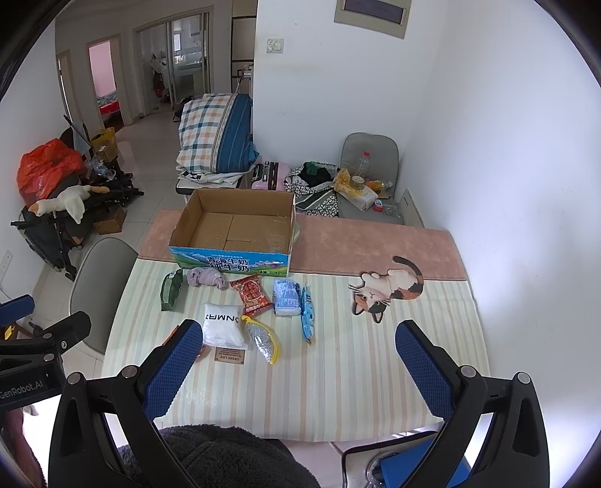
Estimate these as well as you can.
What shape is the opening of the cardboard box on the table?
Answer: Rectangular
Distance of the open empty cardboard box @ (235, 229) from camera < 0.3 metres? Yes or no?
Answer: no
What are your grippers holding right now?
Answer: Nothing; they're empty.
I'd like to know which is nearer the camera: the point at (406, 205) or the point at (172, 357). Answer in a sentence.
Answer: Pretty sure it's the point at (172, 357).
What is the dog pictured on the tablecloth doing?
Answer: It's a cat, not a dog.
